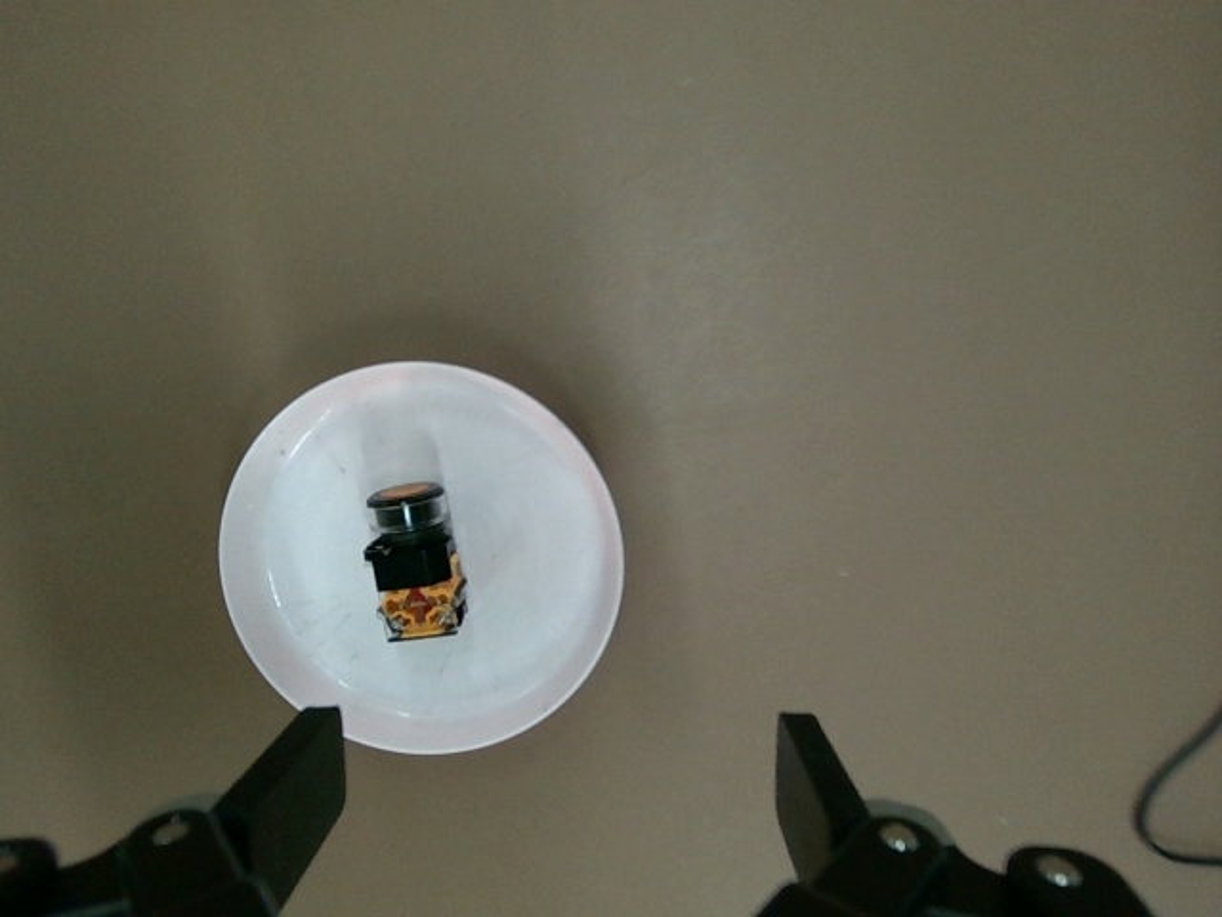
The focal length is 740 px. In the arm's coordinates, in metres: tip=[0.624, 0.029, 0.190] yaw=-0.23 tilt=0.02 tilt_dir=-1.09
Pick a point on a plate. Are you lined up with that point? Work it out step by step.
Plate: at (531, 511)
Going straight down, the gripper lands at: (584, 537)
Offset right in the picture ≈ -0.026 m
Offset up in the picture ≈ 0.013 m
Picture right, in the arm's axes = (cos(yaw), sin(yaw)) = (cos(-0.23), sin(-0.23)) = (0.974, -0.228)
Picture up, in the arm's axes = (-sin(yaw), cos(yaw)) = (0.228, 0.974)
Move = offset right × picture right + offset up × picture up = -0.026 × (0.974, -0.228) + 0.013 × (0.228, 0.974) = (-0.022, 0.019) m
Target = tip + move = (0.624, 0.029) + (-0.022, 0.019) = (0.602, 0.048) m
Length of the move = √((-0.022)² + 0.019²) = 0.029 m
Lined up (within 0.02 m)? 0.029 ≥ 0.02, so no
